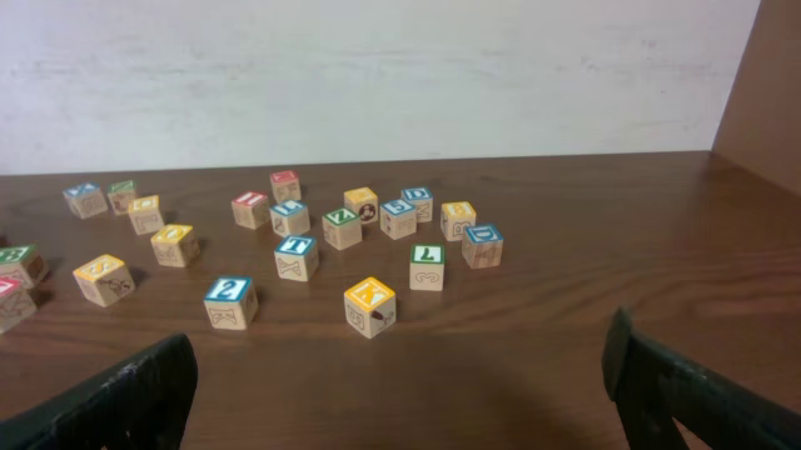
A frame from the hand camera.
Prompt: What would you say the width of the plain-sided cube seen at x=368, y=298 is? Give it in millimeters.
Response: Around 46 millimeters across.

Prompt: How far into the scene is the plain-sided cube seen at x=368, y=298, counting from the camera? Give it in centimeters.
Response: The camera is 31.3 centimeters from the plain-sided cube seen at x=368, y=298.

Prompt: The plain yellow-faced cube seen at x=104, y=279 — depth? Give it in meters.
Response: Approximately 0.342 meters.

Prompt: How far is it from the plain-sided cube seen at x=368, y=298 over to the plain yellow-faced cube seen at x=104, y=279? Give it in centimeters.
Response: It comes to 22.9 centimeters.

